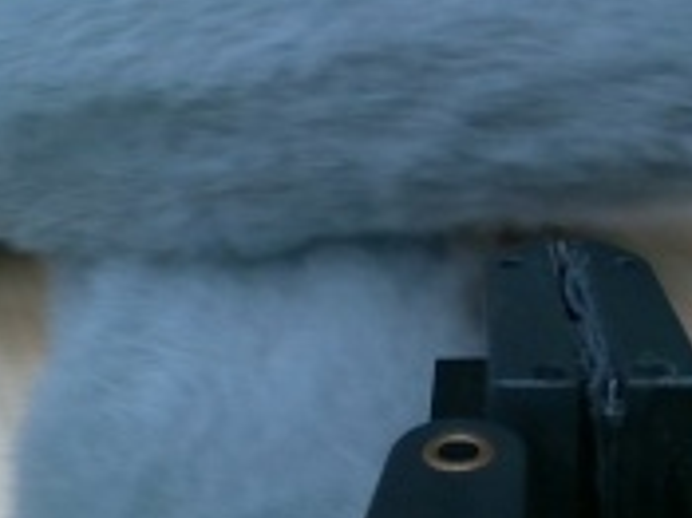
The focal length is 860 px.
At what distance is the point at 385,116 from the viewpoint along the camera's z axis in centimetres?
13.5

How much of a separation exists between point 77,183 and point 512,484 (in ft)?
0.36

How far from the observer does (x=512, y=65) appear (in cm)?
12.6

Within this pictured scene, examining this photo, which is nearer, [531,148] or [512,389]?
[512,389]

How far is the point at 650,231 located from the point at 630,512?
0.368 feet

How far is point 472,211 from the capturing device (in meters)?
0.13

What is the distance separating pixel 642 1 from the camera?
12.2cm

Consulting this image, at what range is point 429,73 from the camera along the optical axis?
0.427ft

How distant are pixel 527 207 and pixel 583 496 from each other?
0.06 m

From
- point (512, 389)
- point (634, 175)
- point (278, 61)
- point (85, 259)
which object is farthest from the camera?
point (85, 259)

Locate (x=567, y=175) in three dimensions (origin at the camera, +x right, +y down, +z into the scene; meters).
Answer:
(0.031, -0.012, 0.118)

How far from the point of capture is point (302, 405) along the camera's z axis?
0.12 m

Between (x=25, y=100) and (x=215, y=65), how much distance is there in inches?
1.40

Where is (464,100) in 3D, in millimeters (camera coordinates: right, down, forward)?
(18, -24, 130)

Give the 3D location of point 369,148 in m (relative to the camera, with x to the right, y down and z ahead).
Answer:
(0.004, -0.018, 0.139)

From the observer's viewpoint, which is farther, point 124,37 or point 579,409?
point 124,37

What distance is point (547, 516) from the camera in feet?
0.25

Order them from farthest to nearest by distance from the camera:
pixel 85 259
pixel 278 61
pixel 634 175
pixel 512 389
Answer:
pixel 85 259 > pixel 278 61 > pixel 634 175 > pixel 512 389

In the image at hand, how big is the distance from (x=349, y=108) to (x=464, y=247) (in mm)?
32

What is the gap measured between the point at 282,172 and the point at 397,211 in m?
0.02

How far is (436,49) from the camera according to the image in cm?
12.9

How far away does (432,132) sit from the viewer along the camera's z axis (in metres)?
0.13

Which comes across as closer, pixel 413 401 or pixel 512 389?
pixel 512 389
